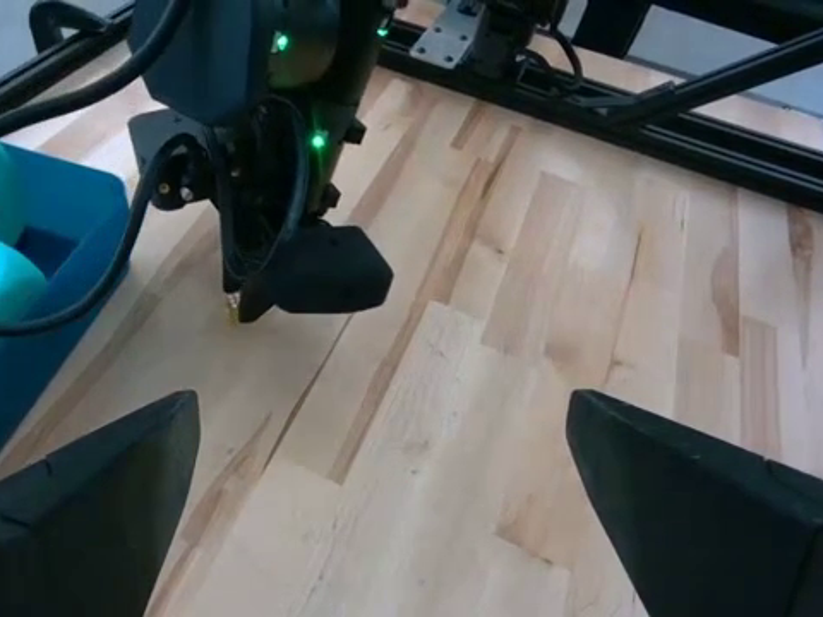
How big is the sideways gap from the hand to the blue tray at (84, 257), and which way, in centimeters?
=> left 16.1
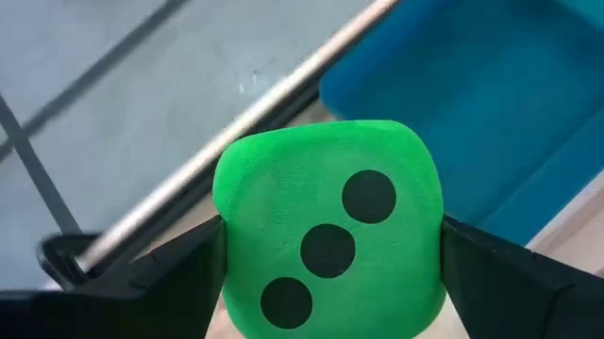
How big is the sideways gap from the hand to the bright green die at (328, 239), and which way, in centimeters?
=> left 0.2
